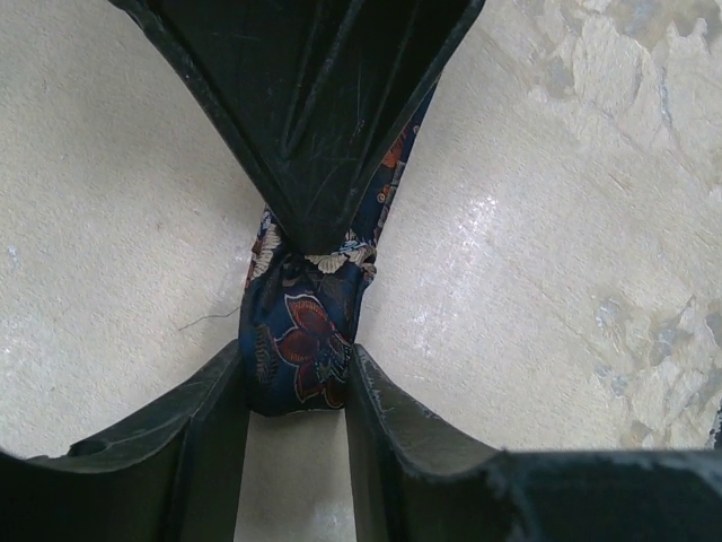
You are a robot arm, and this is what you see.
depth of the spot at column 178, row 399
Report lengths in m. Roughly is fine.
0.09 m.
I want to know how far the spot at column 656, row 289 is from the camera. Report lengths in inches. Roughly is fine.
I'd estimate 7 in.
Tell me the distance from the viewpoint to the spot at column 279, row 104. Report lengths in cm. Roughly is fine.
Maybe 10 cm.
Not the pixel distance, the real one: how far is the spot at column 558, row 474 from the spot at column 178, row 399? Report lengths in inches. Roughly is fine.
I'd say 3 in.
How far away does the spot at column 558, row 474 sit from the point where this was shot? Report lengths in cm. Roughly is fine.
Looks like 3 cm.
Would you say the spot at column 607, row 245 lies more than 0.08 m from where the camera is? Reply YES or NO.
YES
